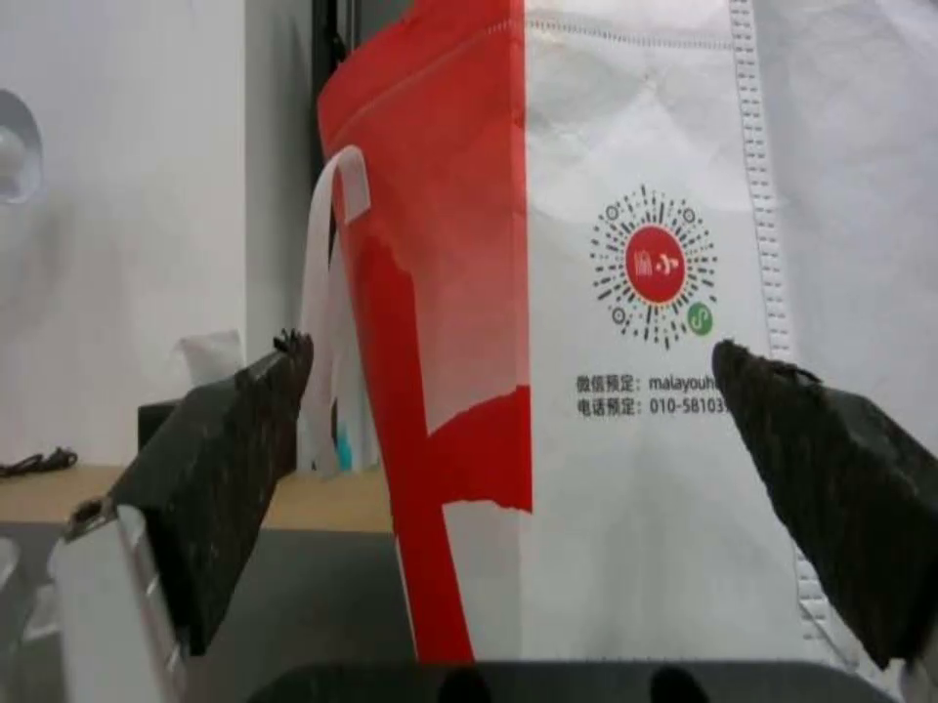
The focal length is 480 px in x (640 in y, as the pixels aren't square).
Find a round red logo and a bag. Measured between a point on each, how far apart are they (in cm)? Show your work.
Round red logo: at (656, 269), depth ~ 17.3 cm
Bag: at (555, 198), depth ~ 17.7 cm
Gap in the image plane ~ 4.1 cm
Depth gap = 17.7 - 17.3 = 0.4 cm
Distance = sqrt(gap in the image plane**2 + depth gap**2) = sqrt(4.1**2 + 0.4**2) = 4.1 cm
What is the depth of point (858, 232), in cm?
17.4
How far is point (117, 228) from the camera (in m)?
0.860
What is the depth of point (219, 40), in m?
0.841
